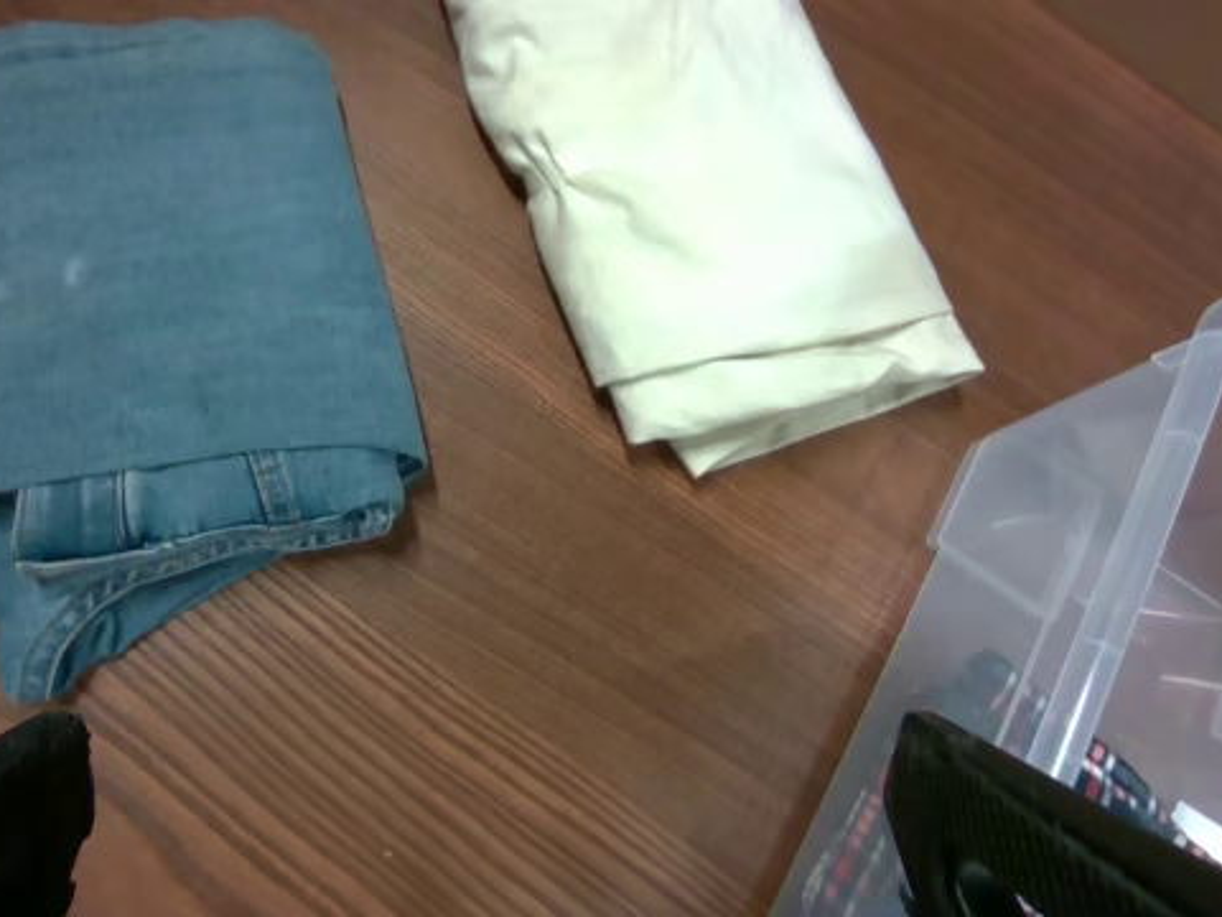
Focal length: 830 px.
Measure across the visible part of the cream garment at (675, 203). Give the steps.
True size ~ 16.5 cm
Endpoints: (547, 260), (857, 124)
Size in the image = sqrt((857 - 547)**2 + (260 - 124)**2) = 339 px
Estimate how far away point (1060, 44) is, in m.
0.479
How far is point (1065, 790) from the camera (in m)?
0.073
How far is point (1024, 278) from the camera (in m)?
0.441
